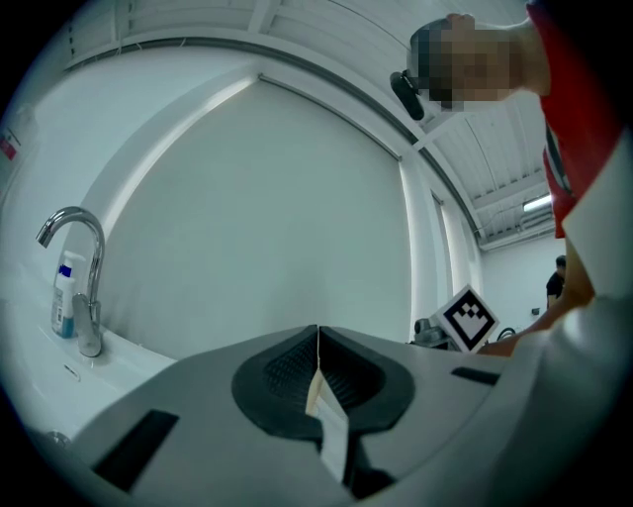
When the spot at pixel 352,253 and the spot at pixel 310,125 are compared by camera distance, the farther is the spot at pixel 310,125.
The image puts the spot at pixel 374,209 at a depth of 35.2 inches.
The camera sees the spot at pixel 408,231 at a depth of 41.9 inches.
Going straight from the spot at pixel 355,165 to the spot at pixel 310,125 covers 16.5 inches.
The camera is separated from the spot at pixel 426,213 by 38.6 inches.
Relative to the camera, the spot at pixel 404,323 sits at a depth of 31.5 inches.
